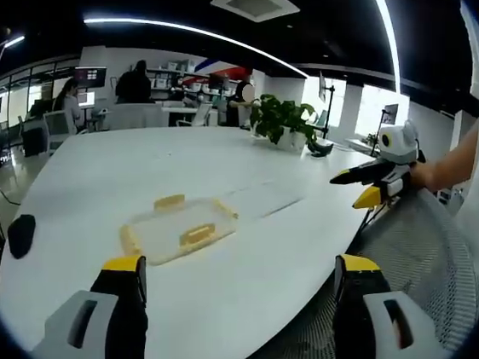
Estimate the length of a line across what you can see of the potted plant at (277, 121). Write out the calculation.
Real span ~ 34.8 cm
Edges: (250, 115), (314, 131)
Apparent span = sqrt((314 - 250)**2 + (131 - 115)**2) = 66 px
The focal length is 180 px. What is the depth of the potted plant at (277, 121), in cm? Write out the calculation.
Depth = focal length * real span / apparent span = 180 * 34.8 / 66 = 94.9 cm
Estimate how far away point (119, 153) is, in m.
0.54
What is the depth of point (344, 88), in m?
4.42
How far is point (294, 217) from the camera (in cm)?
36.3
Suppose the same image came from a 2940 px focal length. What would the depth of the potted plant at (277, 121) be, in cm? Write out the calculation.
Depth = focal length * real span / apparent span = 2940 * 34.8 / 66 = 1550.2 cm
